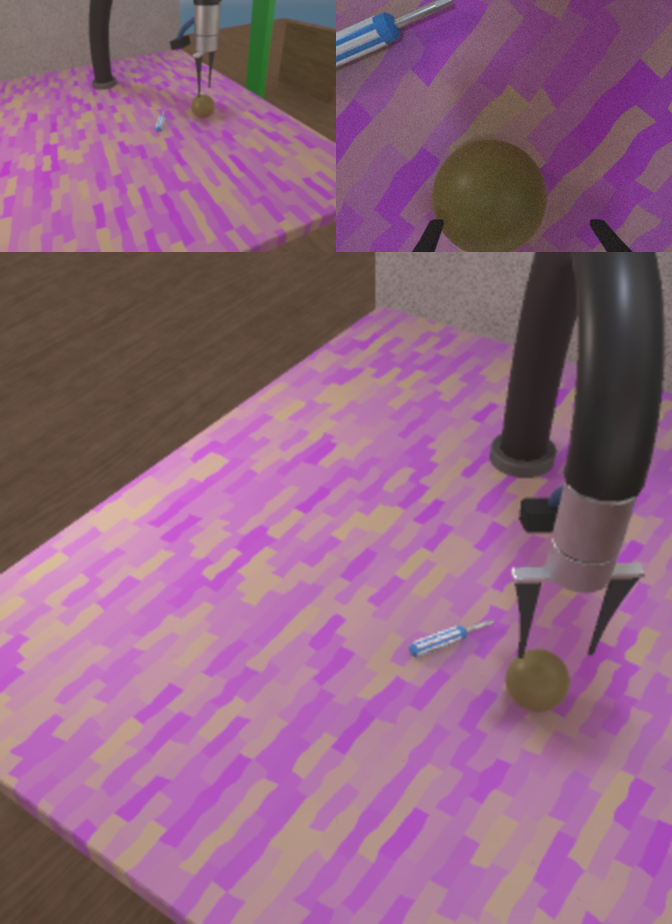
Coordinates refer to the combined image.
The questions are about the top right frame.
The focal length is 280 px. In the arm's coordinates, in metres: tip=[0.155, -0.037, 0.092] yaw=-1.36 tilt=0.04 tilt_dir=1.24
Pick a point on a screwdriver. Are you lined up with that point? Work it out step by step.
Screwdriver: pixel (358, 39)
Going straight down, the gripper lands at: (515, 217)
Error right in the image ≈ -0.090 m
Error up in the image ≈ 0.086 m
Image right, in the arm's axes = (cos(yaw), sin(yaw)) = (cos(-1.36), sin(-1.36)) = (0.209, -0.978)
Image up, in the arm's axes = (-sin(yaw), cos(yaw)) = (0.978, 0.209)
Move = error right × image right + error up × image up = -0.090 × (0.209, -0.978) + 0.086 × (0.978, 0.209) = (0.065, 0.106) m
Target = tip + move = (0.155, -0.037) + (0.065, 0.106) = (0.220, 0.069) m
Distance to move = √(0.065² + 0.106²) = 0.124 m
Lined up (within 0.02 m)? 0.124 ≥ 0.02, so no
